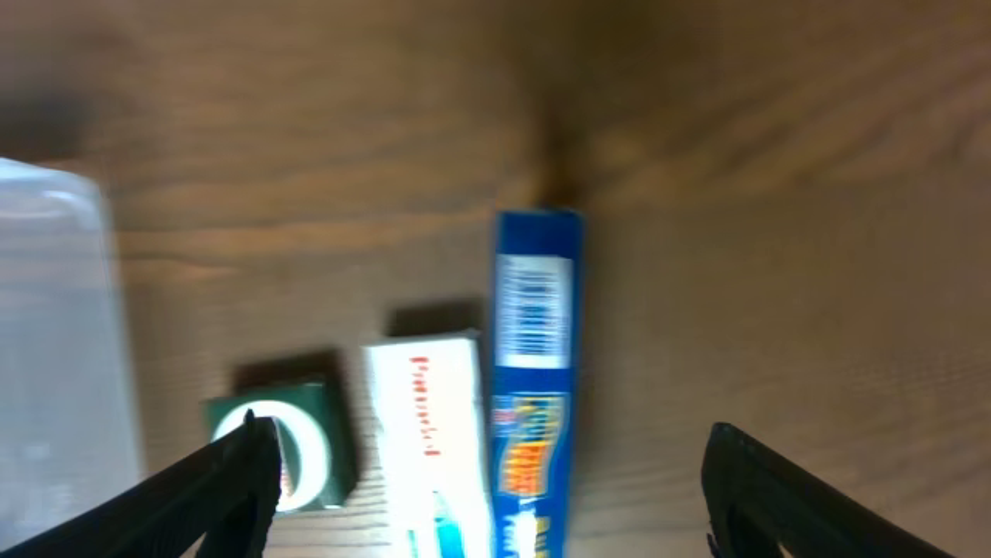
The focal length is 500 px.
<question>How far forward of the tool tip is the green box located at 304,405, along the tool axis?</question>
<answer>0.121 m</answer>
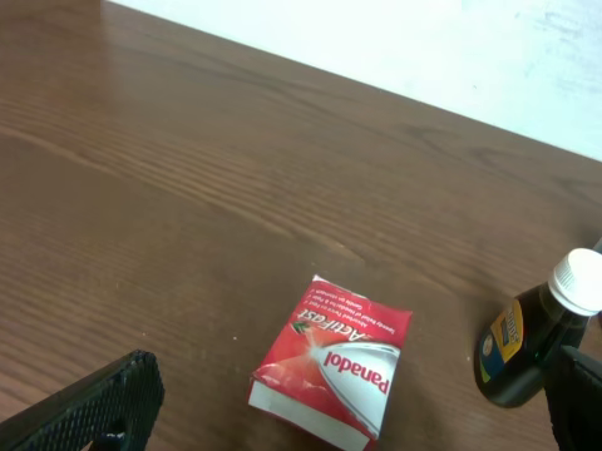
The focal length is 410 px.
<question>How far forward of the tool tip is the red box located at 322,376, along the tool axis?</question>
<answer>0.089 m</answer>
